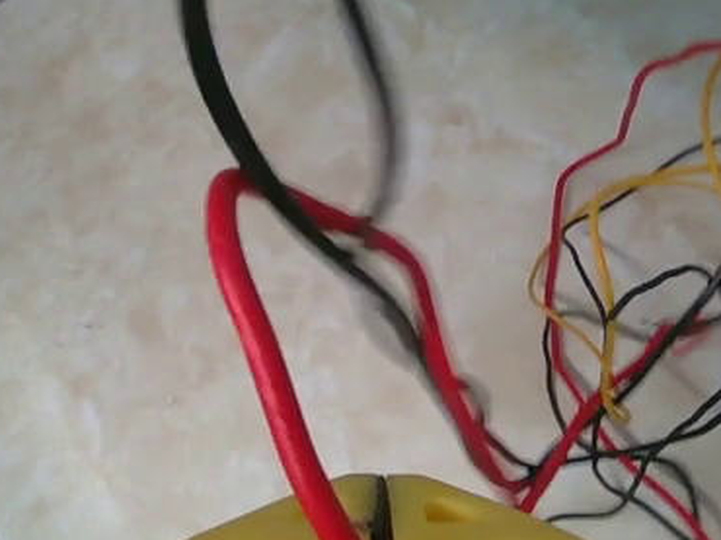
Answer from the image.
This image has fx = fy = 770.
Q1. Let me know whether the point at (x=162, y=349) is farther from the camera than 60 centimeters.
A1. No.

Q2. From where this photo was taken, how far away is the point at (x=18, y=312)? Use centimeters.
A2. 37.7 centimeters.

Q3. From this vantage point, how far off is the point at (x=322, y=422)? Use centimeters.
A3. 29.1 centimeters.

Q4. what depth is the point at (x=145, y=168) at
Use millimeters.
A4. 397 millimeters.

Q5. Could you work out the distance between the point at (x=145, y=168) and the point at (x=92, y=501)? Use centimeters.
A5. 16.8 centimeters.

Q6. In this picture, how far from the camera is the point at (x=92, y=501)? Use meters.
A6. 0.310 meters.

